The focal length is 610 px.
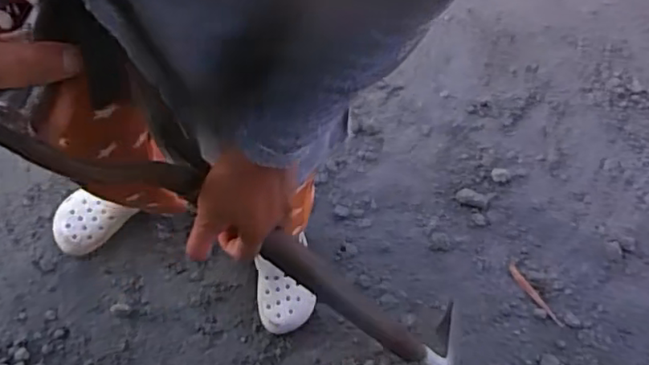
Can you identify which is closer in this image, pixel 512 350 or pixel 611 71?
pixel 512 350

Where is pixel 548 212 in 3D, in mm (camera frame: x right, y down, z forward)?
(454, 61, 1245)

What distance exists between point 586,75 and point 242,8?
1.178 meters

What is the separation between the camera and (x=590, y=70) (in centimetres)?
134.8

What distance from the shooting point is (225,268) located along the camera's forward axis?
1209 millimetres

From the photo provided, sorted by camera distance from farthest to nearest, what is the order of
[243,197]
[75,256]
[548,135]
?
[548,135] → [75,256] → [243,197]

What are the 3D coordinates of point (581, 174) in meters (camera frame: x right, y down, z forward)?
(0.532, -0.016, 1.270)

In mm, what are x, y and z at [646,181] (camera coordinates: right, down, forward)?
(661, -2, 1260)

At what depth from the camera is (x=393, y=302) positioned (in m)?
1.185

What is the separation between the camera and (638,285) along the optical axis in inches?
46.90

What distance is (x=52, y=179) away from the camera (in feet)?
4.016

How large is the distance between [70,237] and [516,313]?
0.848m

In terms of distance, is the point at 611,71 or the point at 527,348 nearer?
the point at 527,348

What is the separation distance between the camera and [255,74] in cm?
41.9

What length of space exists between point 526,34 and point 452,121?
0.275 metres

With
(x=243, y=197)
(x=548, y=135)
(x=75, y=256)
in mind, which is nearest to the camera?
(x=243, y=197)

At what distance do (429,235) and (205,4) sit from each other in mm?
958

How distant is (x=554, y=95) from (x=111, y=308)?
1.004 m

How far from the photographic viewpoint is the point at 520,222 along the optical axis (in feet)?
4.067

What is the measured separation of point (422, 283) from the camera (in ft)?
3.948

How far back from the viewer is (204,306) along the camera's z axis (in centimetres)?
117.6

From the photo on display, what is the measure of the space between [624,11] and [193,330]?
46.58 inches
